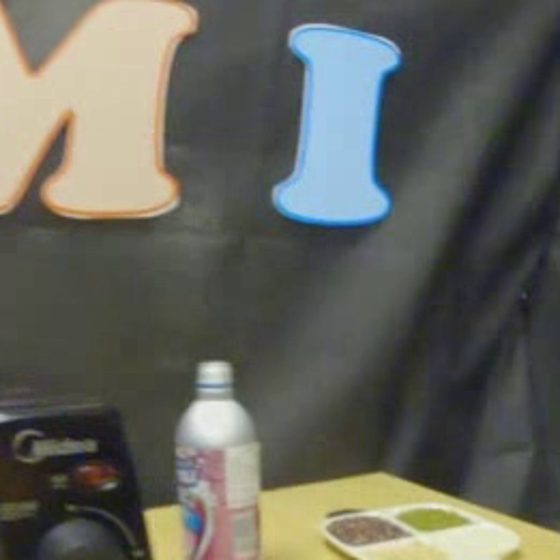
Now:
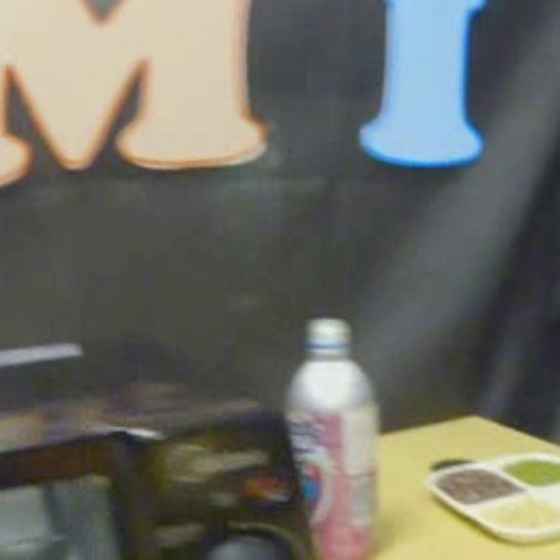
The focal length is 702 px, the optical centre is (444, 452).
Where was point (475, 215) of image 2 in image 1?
[382, 274]
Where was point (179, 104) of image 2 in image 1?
[99, 156]
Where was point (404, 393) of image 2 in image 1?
[308, 448]
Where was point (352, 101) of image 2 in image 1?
[266, 159]
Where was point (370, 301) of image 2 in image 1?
[274, 356]
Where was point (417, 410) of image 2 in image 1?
[321, 466]
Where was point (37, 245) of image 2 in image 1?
out of view
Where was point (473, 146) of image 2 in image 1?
[381, 206]
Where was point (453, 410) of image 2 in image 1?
[359, 467]
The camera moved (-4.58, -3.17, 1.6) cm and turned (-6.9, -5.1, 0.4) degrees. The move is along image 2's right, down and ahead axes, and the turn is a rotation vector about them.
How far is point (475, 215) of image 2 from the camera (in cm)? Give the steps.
Same point in image 1: (382, 274)
Lens distortion: too large to triangulate
Depth by eye ~ 83.9 cm
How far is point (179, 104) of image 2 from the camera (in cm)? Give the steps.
Same point in image 1: (99, 156)
Lens distortion: too large to triangulate
Depth by eye ~ 57.8 cm
